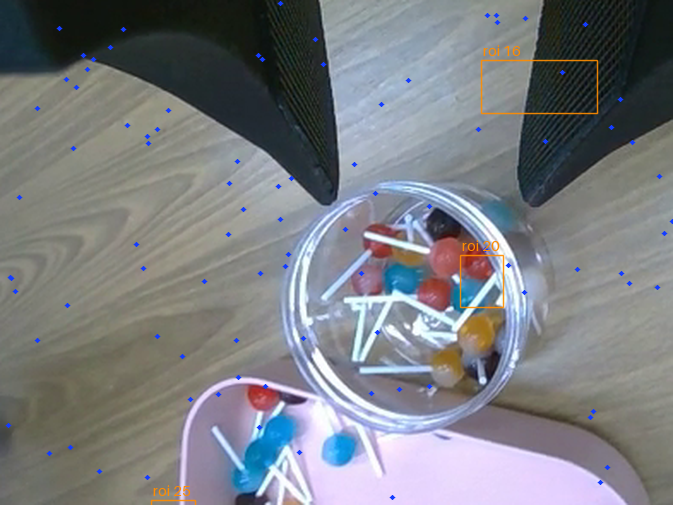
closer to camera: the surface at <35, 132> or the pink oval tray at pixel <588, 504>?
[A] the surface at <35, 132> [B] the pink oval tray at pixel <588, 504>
B
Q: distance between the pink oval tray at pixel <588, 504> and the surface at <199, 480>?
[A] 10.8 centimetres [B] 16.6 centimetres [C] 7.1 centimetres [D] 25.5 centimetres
B
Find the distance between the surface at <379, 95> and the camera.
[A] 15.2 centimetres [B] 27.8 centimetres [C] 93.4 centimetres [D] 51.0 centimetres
B
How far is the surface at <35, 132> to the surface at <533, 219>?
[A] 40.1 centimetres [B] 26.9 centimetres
B
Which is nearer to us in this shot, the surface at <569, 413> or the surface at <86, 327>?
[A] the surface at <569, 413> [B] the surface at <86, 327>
A
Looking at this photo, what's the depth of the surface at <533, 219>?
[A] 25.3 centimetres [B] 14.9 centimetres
A
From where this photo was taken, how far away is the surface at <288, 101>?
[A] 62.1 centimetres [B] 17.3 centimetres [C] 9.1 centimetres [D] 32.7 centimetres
C
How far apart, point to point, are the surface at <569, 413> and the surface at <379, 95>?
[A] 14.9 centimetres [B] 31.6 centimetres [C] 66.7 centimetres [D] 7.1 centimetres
A
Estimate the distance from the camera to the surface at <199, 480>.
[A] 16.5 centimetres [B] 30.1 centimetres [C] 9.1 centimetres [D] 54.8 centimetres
B
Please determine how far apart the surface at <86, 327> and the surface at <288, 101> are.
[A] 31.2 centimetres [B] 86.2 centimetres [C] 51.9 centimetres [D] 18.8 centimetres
A
